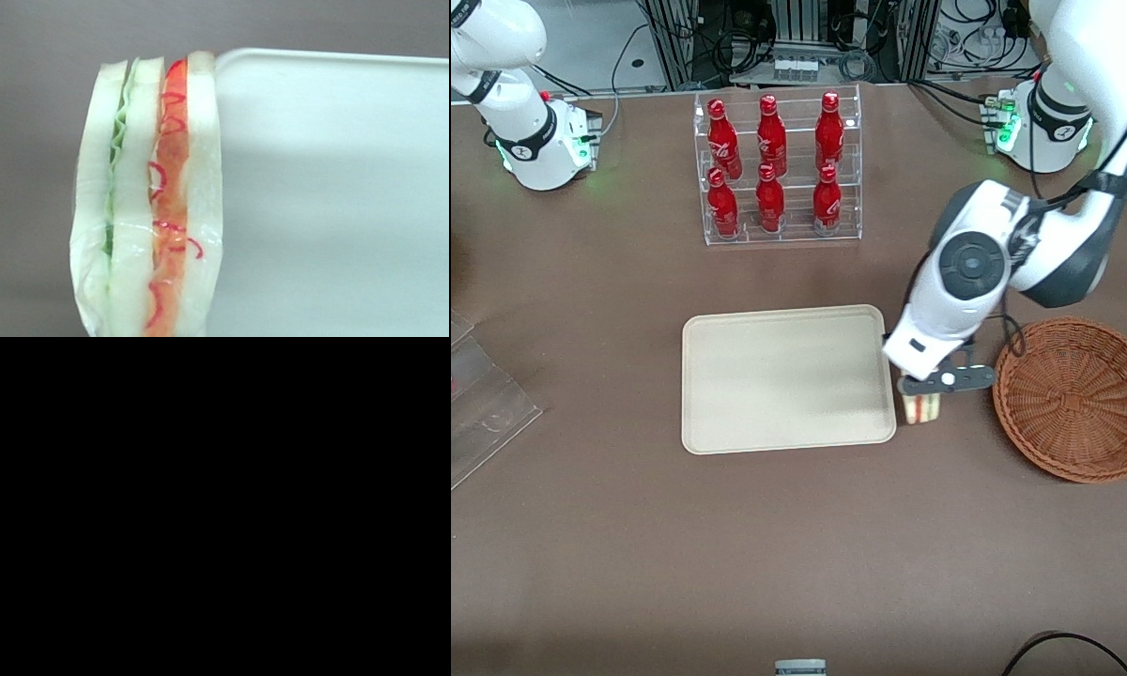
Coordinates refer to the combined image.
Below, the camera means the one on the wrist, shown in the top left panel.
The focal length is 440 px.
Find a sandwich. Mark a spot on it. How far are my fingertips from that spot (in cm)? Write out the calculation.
Where the fingertips would meet: at (144, 328), depth ≈ 16.3 cm
Sandwich: at (148, 244), depth ≈ 13.2 cm
Ahead = object depth − fingertip depth = 13.2 − 16.3 = -3.1 cm
Right of the fingertips ≈ 0.4 cm
Down from the fingertips ≈ -3.5 cm
Total distance = √(ahead² + right² + down²) = √((-3.1)² + 0.4² + (-3.5)²) = 4.7 cm
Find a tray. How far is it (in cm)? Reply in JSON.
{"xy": [377, 228], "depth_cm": 30.5}
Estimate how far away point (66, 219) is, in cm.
31.0
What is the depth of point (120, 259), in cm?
13.0
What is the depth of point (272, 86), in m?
0.283
